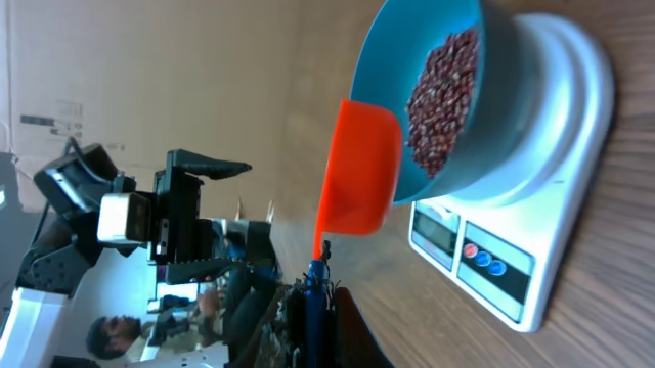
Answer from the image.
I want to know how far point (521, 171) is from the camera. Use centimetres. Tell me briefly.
Measured from the camera, point (521, 171) is 21.8cm away.
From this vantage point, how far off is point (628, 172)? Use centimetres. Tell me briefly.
From where the picture was taken, point (628, 172) is about 19.4cm away.
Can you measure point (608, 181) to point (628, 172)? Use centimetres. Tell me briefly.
A string stretched from point (608, 181) to point (628, 172) would measure 1.1cm.
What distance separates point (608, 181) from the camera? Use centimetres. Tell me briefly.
Seen from the camera, point (608, 181) lies at a depth of 20.3cm.
